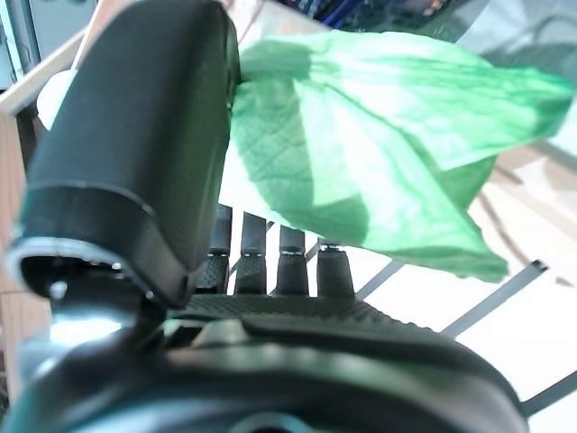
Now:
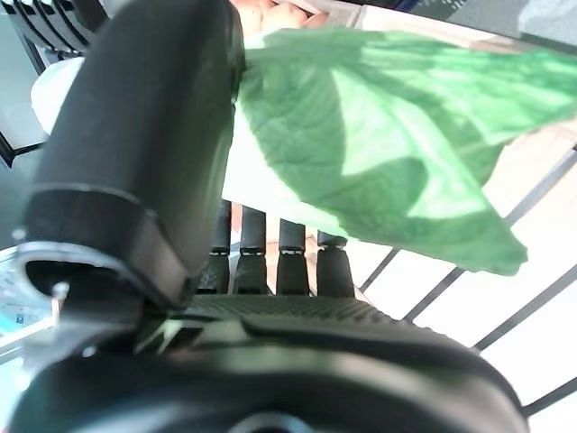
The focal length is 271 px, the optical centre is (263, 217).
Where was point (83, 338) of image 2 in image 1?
moved
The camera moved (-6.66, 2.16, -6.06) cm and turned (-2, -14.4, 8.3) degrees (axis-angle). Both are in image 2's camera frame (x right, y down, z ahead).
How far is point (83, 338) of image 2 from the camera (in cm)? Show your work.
Match in image 1: it moved, so can't triangulate
Depth by eye: about 4.7 cm
